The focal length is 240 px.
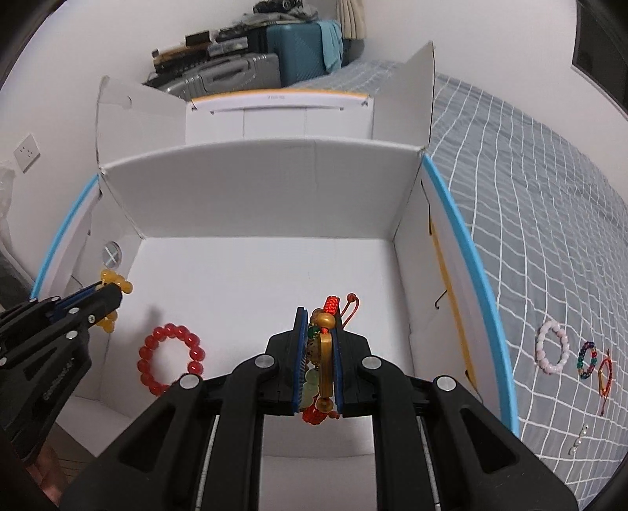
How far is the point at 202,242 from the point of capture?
26.2cm

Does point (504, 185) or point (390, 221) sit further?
point (504, 185)

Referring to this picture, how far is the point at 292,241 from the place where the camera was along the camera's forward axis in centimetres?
26.6

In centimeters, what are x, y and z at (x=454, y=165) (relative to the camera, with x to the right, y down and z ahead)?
(26.6, -18.0, 40.5)

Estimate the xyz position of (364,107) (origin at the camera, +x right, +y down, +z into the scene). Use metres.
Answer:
(0.077, -0.258, 0.361)

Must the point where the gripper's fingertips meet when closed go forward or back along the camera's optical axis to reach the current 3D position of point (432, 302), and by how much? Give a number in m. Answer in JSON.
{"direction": "forward", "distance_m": 0.039}

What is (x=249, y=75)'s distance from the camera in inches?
22.92

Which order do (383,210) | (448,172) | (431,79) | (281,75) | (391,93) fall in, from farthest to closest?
(281,75), (448,172), (391,93), (383,210), (431,79)

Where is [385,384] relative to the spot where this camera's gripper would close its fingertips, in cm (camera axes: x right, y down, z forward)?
(1.9, 0.4, -6.3)

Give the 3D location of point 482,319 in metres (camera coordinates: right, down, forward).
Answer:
(0.085, 0.033, 0.104)

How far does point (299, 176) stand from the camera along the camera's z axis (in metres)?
0.20

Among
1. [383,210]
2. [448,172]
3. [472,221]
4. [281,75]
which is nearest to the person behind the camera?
[383,210]

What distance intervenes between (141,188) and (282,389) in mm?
250

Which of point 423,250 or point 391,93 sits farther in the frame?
point 391,93

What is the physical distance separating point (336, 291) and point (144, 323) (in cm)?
20.9

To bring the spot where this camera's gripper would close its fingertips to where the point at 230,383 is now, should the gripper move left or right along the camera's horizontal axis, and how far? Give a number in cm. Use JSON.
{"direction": "left", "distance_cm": 3.0}

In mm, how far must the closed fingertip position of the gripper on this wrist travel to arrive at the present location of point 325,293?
103

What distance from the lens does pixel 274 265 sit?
248 mm

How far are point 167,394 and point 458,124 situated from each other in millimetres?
799

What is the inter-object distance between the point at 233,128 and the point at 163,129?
0.415ft

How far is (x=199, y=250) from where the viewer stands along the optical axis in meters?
0.26

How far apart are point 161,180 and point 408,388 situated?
0.26 m

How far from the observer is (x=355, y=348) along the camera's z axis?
0.09 meters

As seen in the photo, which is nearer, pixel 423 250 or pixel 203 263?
pixel 423 250

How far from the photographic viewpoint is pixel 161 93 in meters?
0.25

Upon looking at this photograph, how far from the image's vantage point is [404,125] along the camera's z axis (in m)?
0.23

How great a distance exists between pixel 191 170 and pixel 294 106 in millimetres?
254
